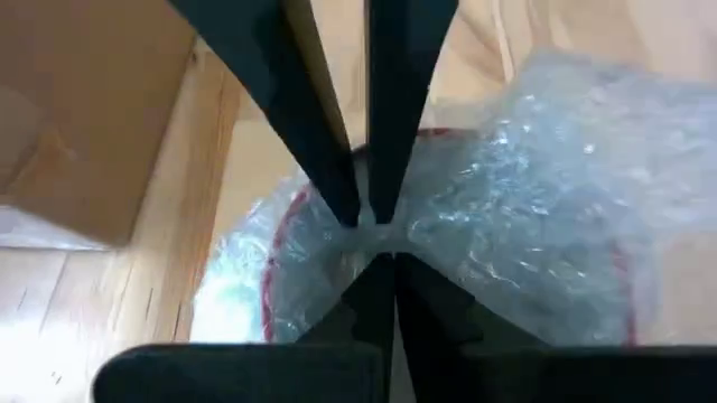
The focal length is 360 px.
Q1. From where this photo was taken, how far away is the point at 486,322, in cm? Format: JSON
A1. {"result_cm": 6.4}

Q2. How far does the point at 489,86 lie from the point of view of this shot, in cm? Format: JSON
A2. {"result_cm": 24.8}

Q3. Need the closer of the point at 166,205 and the point at 28,199 to the camera. Format: JSON
A3. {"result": "point at 28,199"}

Q4. So how far away from us is the point at 113,119 in this picture, in cm? Format: JSON
A4. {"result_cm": 21.0}

Q5. Estimate the distance between the camera and the point at 664,280. Give it in cm. Format: JSON
A5. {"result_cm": 18.6}

Q6. Any idea how far the point at 28,199 is from the point at 269,175, in cm? Format: JSON
A6. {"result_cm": 11.9}

